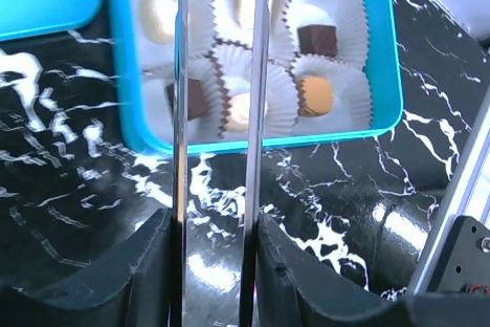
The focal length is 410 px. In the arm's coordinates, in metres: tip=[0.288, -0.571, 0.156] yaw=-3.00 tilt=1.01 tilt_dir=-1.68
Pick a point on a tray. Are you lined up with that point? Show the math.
Tray: at (382, 71)
Where the gripper would land if it went straight down: (143, 217)
Gap right in the picture ≈ 0.162 m
Gap up in the picture ≈ 0.106 m
Picture right, in the arm's axes = (cos(yaw), sin(yaw)) = (cos(-3.00), sin(-3.00)) = (-0.990, -0.141)
Picture up, in the arm's axes = (-sin(yaw), cos(yaw)) = (0.141, -0.990)
Move = gap right × picture right + gap up × picture up = 0.162 × (-0.990, -0.141) + 0.106 × (0.141, -0.990) = (-0.145, -0.128) m
Target = tip + move = (0.288, -0.571) + (-0.145, -0.128) = (0.143, -0.699) m
Length of the move = √((-0.145)² + (-0.128)²) = 0.193 m
Lined up (within 0.02 m)? 0.193 ≥ 0.02, so no
